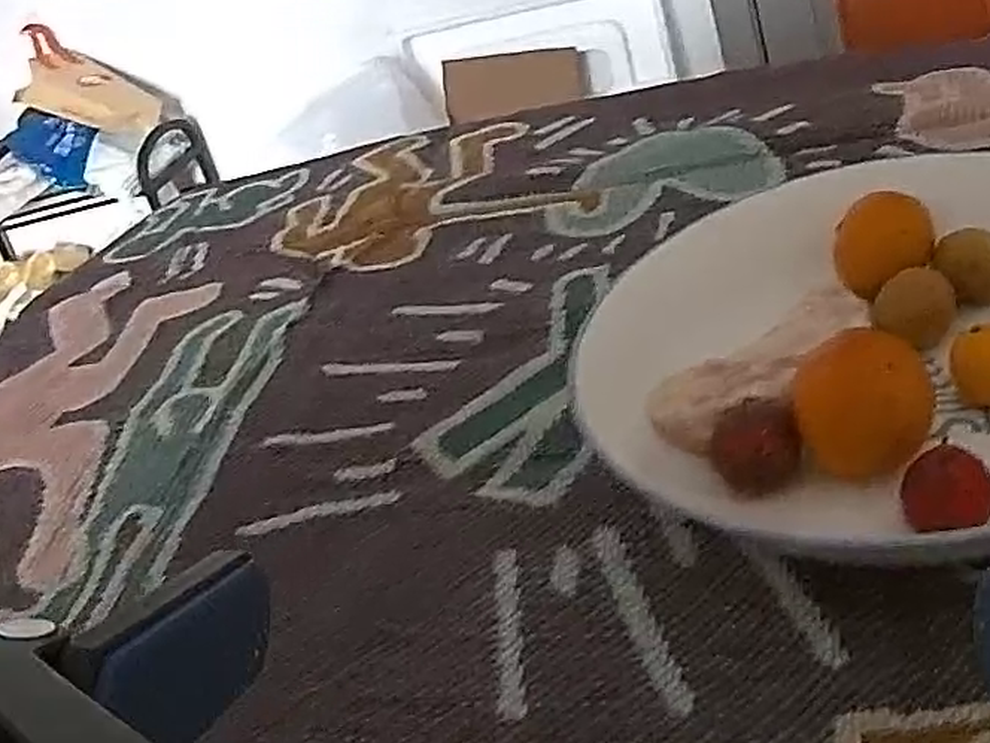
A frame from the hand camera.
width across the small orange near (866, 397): 0.038 meters
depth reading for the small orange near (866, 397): 0.295 meters
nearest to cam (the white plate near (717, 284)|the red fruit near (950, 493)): the red fruit
